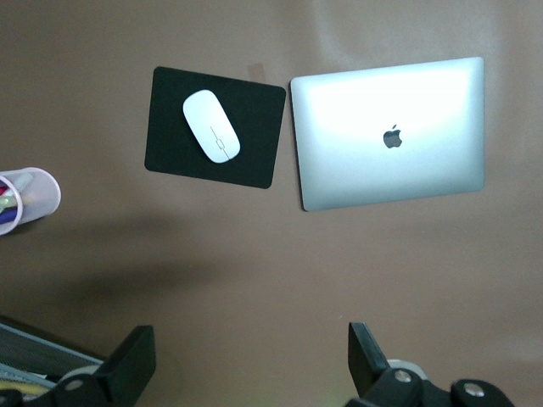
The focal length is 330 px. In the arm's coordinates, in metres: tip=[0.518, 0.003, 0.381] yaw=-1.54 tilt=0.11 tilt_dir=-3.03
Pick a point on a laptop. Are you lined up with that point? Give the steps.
Laptop: at (393, 133)
Where the gripper would land: (265, 199)
Offset right in the image ≈ 0.205 m
Offset up in the image ≈ 0.102 m
Image right, in the arm's axes = (cos(yaw), sin(yaw)) = (cos(-1.54), sin(-1.54)) = (0.031, -1.000)
Image up, in the arm's axes = (-sin(yaw), cos(yaw)) = (1.000, 0.031)
Move = offset right × image right + offset up × image up = 0.205 × (0.031, -1.000) + 0.102 × (1.000, 0.031) = (0.108, -0.202) m
New position = tip + move = (0.518, 0.003) + (0.108, -0.202) = (0.626, -0.199) m
Length of the move = √(0.108² + (-0.202)²) = 0.229 m
Lined up (within 0.02 m)? 0.229 ≥ 0.02, so no
